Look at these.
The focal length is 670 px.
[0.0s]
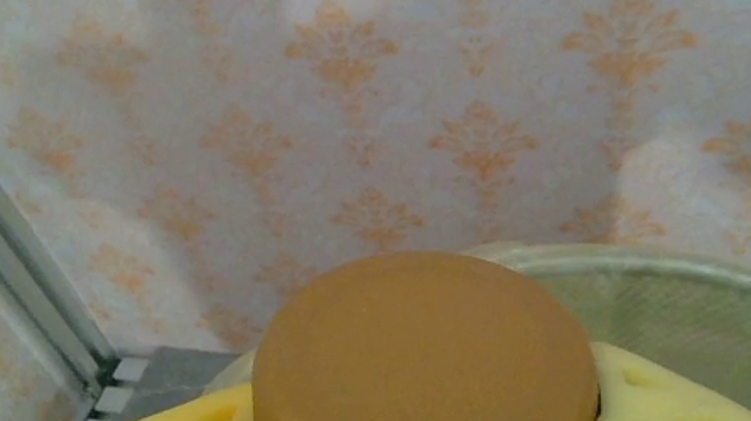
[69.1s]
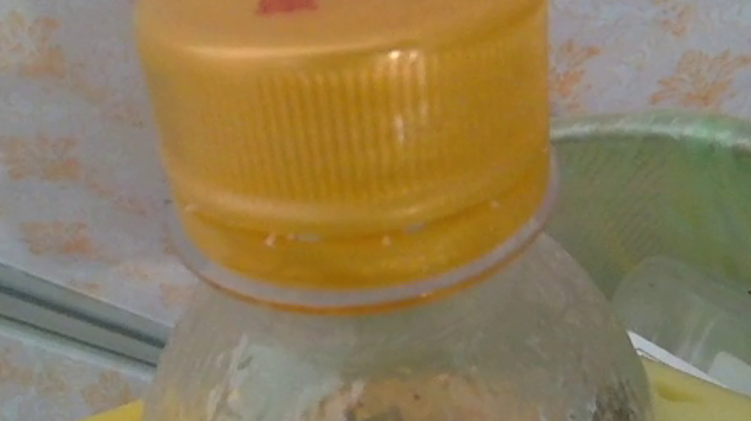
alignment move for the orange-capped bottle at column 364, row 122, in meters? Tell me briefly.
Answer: Approximately 0.00 metres left and 0.05 metres up.
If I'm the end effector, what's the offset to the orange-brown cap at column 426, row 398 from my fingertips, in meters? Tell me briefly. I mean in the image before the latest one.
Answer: Move the gripper 0.00 metres right, 0.02 metres up and 0.02 metres back.
